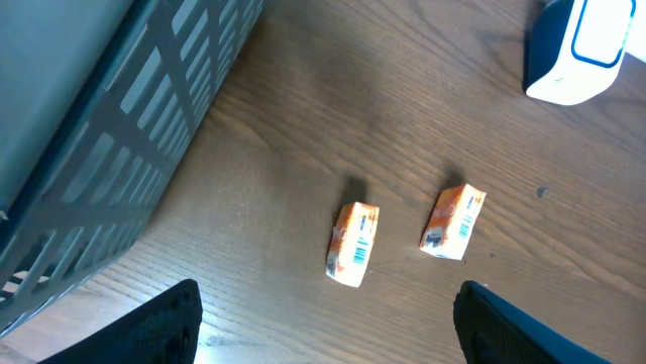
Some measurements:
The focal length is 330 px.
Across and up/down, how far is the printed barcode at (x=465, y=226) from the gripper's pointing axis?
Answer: Shift 142 mm right and 113 mm down.
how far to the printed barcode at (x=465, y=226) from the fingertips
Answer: 273 mm in a straight line.
